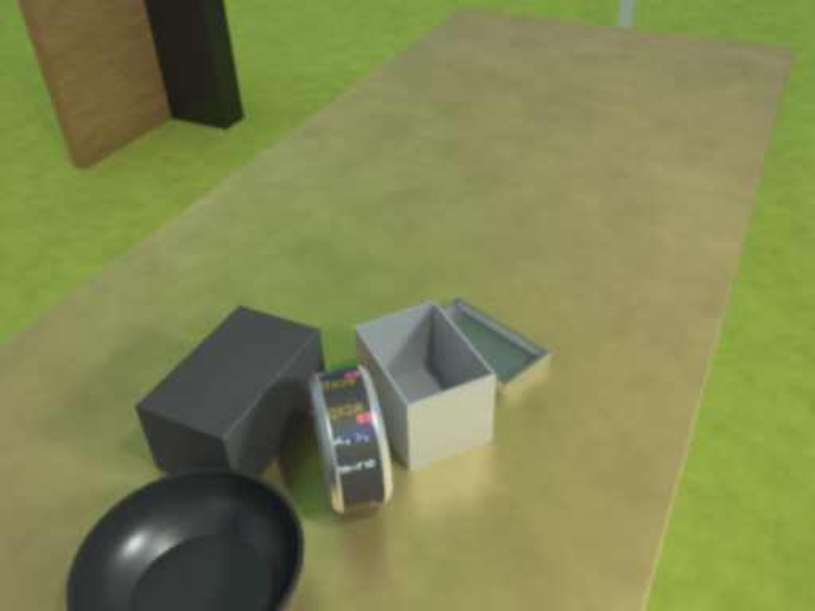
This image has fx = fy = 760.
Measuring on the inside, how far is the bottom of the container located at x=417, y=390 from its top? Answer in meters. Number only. 0.059
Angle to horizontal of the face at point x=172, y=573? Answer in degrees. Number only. 0
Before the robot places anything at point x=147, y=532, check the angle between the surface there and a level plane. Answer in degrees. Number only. 48
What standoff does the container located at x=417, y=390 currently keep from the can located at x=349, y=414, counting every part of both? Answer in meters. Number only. 0.012
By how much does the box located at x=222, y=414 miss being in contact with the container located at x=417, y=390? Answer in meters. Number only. 0.023
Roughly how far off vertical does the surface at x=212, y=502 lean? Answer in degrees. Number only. 35
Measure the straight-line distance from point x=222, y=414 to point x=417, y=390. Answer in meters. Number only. 0.152
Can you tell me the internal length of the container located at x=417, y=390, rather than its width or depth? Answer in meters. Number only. 0.082
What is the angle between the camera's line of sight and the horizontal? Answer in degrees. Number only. 38
